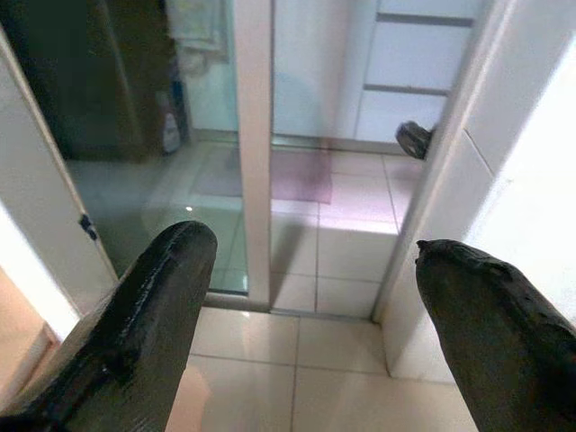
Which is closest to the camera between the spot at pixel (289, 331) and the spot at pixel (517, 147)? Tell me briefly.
That would be the spot at pixel (517, 147).
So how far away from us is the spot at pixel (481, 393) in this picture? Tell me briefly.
I'd say 3 inches.
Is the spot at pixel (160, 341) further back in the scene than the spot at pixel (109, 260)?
no
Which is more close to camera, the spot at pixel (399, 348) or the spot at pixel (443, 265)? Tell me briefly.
The spot at pixel (443, 265) is the nearer one.
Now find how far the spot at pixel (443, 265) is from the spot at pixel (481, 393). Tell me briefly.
Best guess: 1 inch.
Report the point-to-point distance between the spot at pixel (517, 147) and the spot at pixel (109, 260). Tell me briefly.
I get 32 inches.
